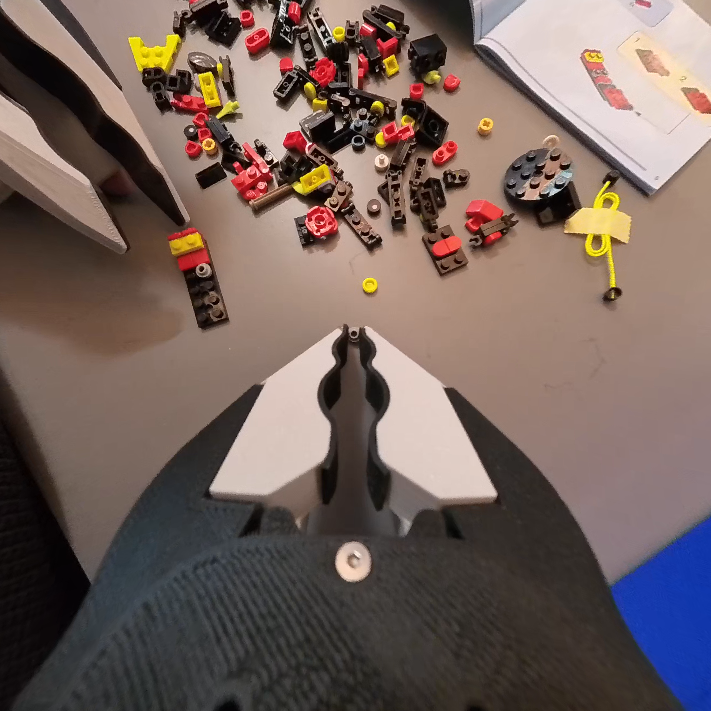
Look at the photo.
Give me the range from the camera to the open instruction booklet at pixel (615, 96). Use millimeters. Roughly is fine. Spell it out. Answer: one hundred seventy-one millimetres
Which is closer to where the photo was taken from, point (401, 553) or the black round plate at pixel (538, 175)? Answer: point (401, 553)
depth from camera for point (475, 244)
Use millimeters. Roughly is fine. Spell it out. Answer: one hundred sixty-one millimetres
